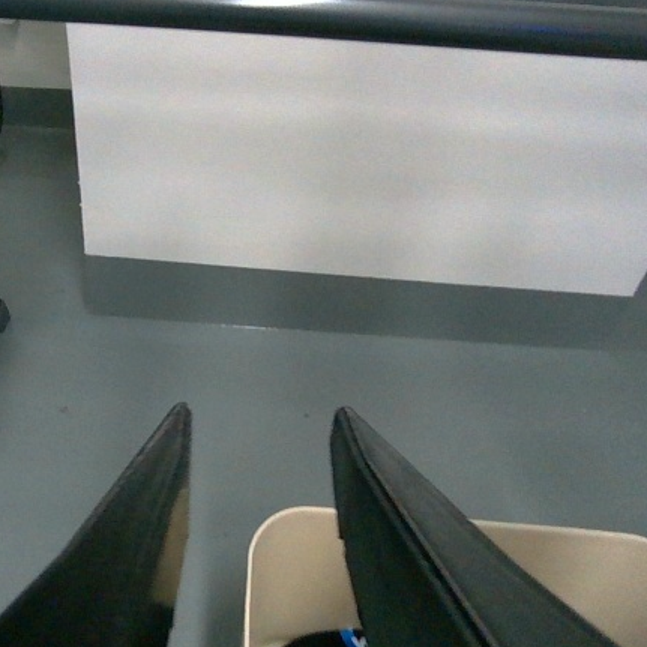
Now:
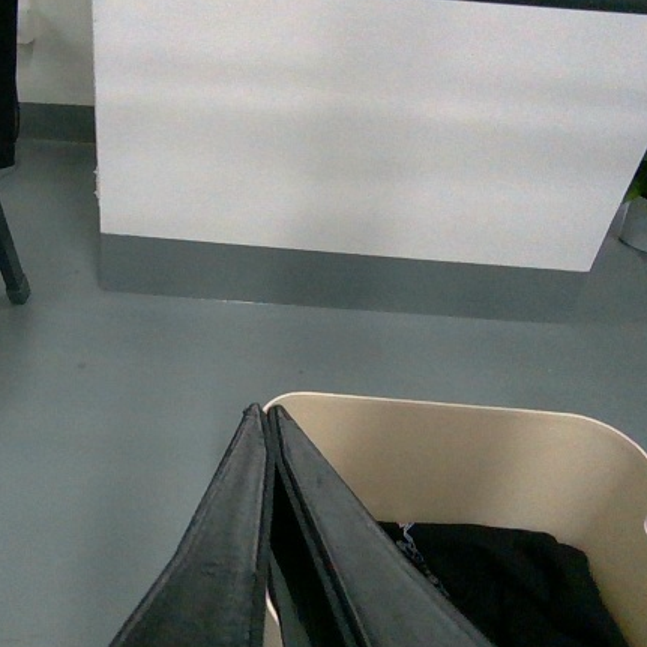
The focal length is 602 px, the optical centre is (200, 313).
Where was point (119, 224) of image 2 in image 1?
[105, 245]
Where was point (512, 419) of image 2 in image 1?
[560, 540]
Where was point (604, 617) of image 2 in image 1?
out of view
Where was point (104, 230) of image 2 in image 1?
[88, 251]
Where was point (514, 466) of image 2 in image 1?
[558, 585]
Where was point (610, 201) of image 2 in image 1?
out of view
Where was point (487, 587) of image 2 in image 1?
out of view
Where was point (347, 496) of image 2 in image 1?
on the gripper
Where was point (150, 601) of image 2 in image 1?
on the gripper
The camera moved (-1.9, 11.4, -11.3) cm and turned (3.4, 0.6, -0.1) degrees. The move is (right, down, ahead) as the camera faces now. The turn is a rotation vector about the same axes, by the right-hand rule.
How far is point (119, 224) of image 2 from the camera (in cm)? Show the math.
Same point in image 1: (105, 245)
Lens distortion: small
With the camera's turn undone = (105, 245) rotated by (-3.4, -0.6, 0.1) degrees = (99, 281)
Disparity in y = 281 - 224 = 57 px
Pixels from centre = 281 - 313 = -32 px
Depth = (focal length × move down - pixels from centre × move ahead) / disparity = (602 × 11.4 - (-32) × (-11.3)) / 57 = (6862.8 - 361.6) / 57 = 6501.2 / 57 = 114.1 cm
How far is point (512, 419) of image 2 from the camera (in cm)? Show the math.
Same point in image 1: (560, 540)
Lens distortion: small
With the camera's turn undone = (560, 540) rotated by (-3.4, -0.6, 0.1) degrees = (560, 581)
Disparity in y = 581 - 419 = 162 px
Pixels from centre = 581 - 313 = 268 px
Depth = (focal length × move down - pixels from centre × move ahead) / disparity = (602 × 11.4 - 268 × (-11.3)) / 162 = (6862.8 - (-3028.4)) / 162 = 9891.2 / 162 = 61.1 cm
